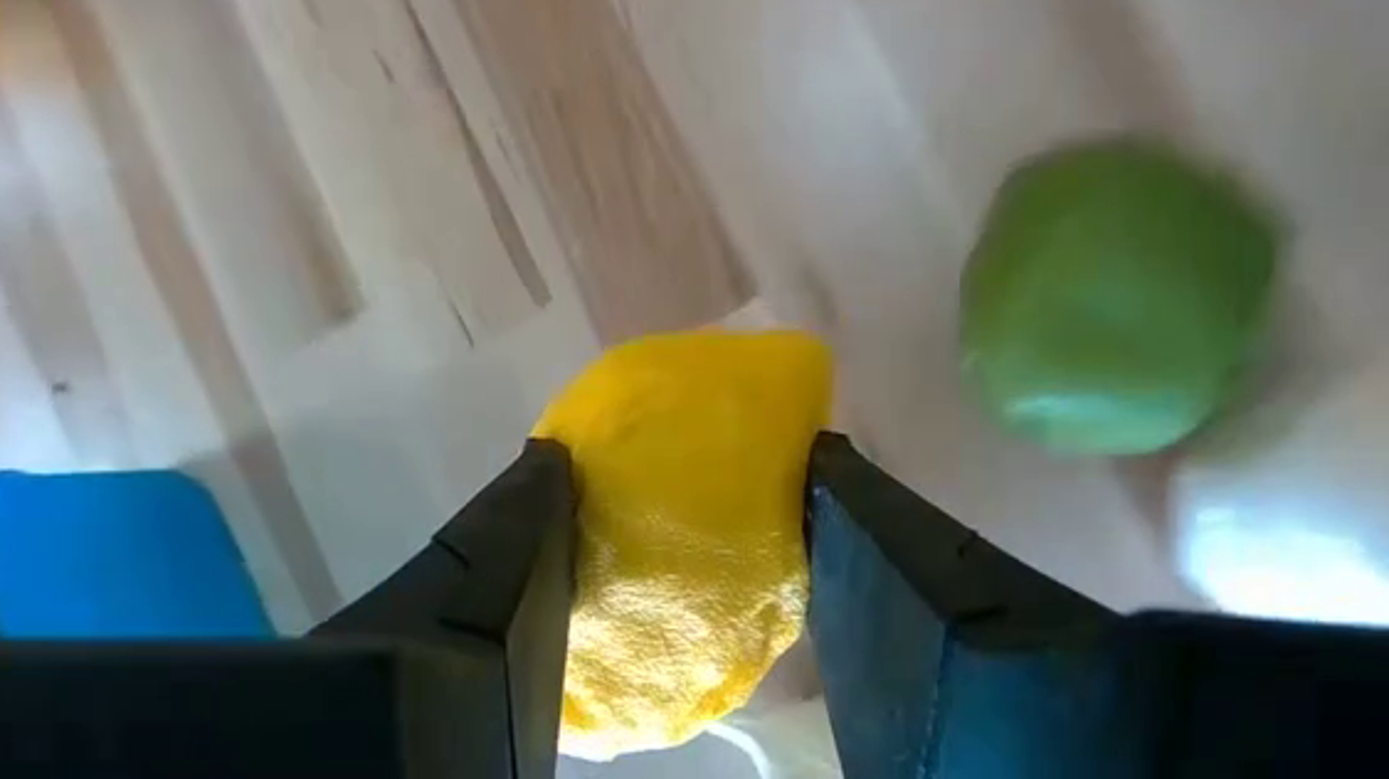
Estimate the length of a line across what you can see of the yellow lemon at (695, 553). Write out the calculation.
True span ≈ 5.3 cm
Edge pixels: (676, 333), (710, 726)
Apparent span = sqrt((710 - 676)^2 + (726 - 333)^2) = 394 px
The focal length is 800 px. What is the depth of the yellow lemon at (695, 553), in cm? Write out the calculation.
Distance = focal length * true span / apparent span = 800 * 5.3 / 394 = 10.8 cm
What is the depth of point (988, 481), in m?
0.16
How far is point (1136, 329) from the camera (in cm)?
11.4
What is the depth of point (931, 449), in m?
0.16
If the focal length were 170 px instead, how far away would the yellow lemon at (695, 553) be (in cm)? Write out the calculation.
Distance = focal length * true span / apparent span = 170 * 5.3 / 394 = 2.3 cm
